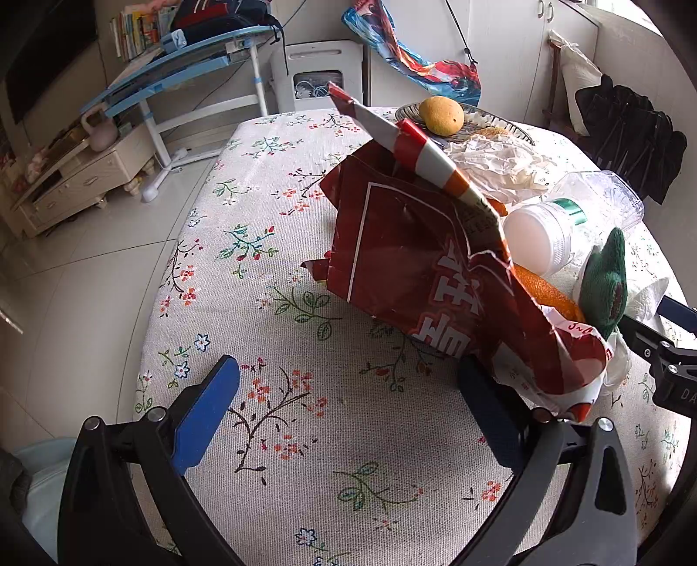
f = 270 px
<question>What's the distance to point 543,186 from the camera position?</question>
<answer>About 0.108 m</answer>
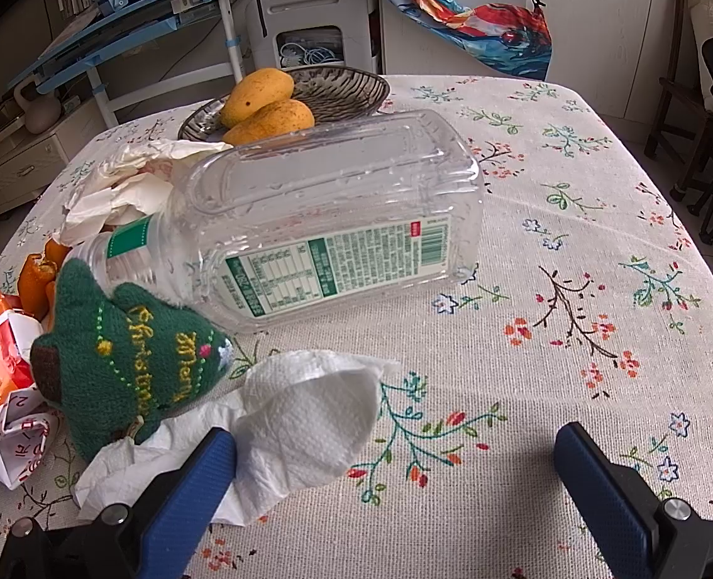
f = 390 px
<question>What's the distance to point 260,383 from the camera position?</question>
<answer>About 0.107 m</answer>
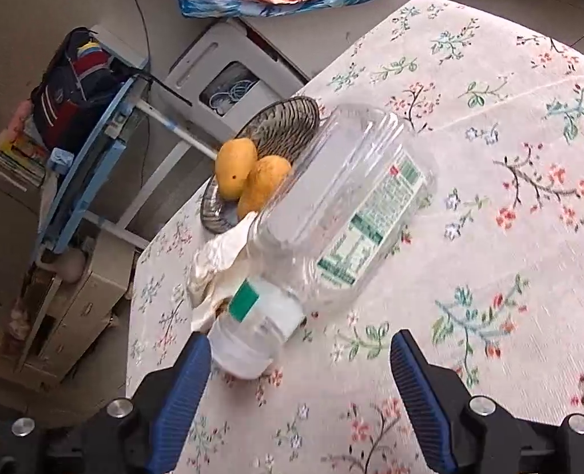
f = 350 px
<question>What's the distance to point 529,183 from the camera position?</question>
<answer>About 0.136 m</answer>
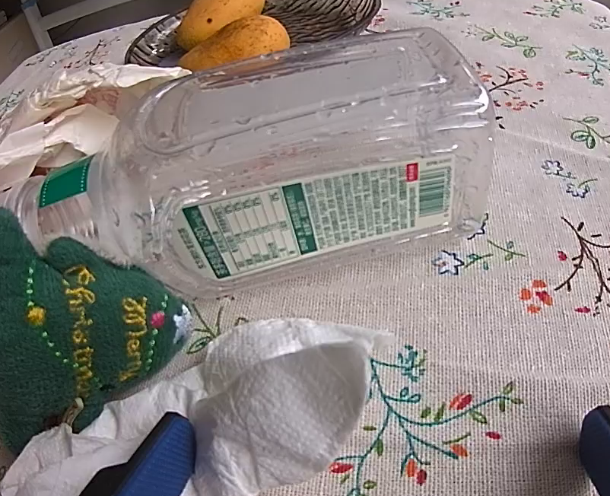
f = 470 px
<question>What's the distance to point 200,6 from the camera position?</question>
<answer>About 0.258 m</answer>
